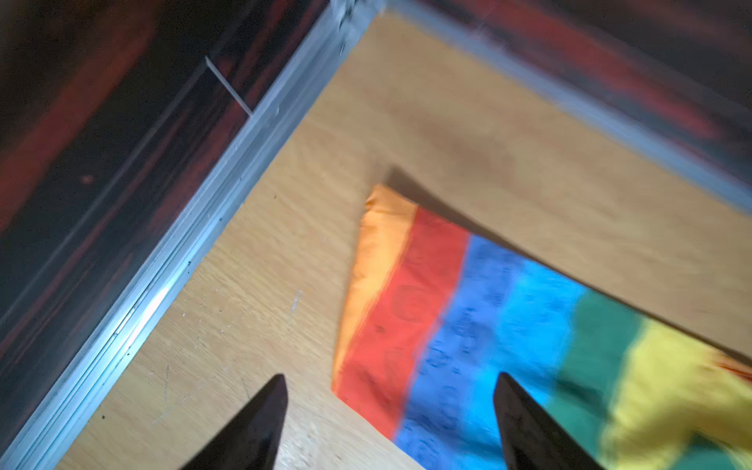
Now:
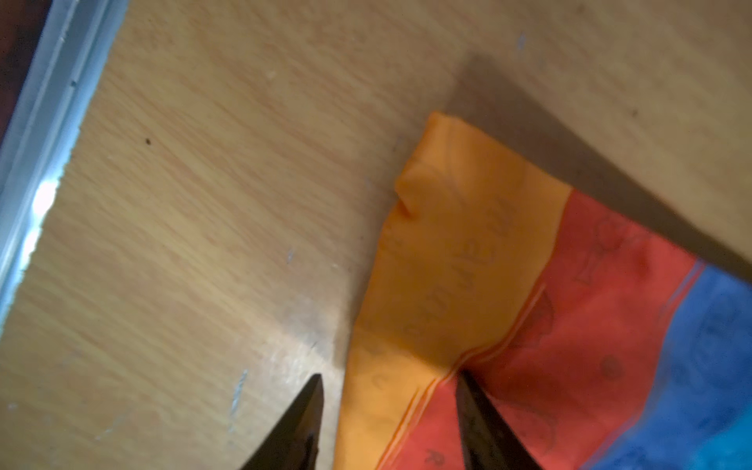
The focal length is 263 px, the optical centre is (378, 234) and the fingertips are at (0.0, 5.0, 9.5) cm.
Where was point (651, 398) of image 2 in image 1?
[462, 287]
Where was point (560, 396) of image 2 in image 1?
[425, 282]
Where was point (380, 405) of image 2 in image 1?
[356, 304]
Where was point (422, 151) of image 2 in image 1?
[371, 193]
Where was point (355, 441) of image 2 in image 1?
[346, 323]
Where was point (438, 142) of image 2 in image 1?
[376, 191]
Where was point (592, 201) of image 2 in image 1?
[426, 209]
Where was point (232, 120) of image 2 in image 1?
[308, 189]
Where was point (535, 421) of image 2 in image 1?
[417, 293]
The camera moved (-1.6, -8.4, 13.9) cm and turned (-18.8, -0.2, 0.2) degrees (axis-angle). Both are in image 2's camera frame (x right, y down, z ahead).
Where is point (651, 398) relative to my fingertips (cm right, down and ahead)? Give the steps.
Same point in image 1: (462, 287)
Lens distortion: small
Corrected for the turn = (462, 287) rotated by (18.8, 0.2, -0.2) degrees = (462, 200)
Shift in y = 200 - 398 = -198 px
Pixels from centre = 200 - 234 = -34 px
Depth = (focal length × move down - pixels from centre × move ahead) / shift = (263 × (-8.4) - (-34) × 13.9) / (-198) = (-2209.2 - (-472.6)) / (-198) = -1736.6 / (-198) = 8.8 cm
Right of the camera ≈ 9.1 cm
Down from the camera ≈ 5.2 cm
From the fingertips = (right, down, depth) - fingertips = (9.1, 5.2, 8.8) - (0.0, 5.0, 9.5) = (9.1, 0.2, -0.7) cm
Between the fingers? no
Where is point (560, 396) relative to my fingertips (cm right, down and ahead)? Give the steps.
Same point in image 1: (425, 282)
Lens distortion: small
Corrected for the turn = (425, 282) rotated by (18.8, 0.2, -0.2) degrees = (426, 195)
Shift in y = 195 - 396 = -201 px
Pixels from centre = 195 - 234 = -39 px
Depth = (focal length × move down - pixels from centre × move ahead) / shift = (263 × (-8.4) - (-39) × 13.9) / (-201) = (-2209.2 - (-542.1)) / (-201) = -1667.1 / (-201) = 8.3 cm
Right of the camera ≈ 5.8 cm
Down from the camera ≈ 4.8 cm
From the fingertips = (right, down, depth) - fingertips = (5.8, 4.8, 8.3) - (0.0, 5.0, 9.5) = (5.8, -0.2, -1.2) cm
Between the fingers? no
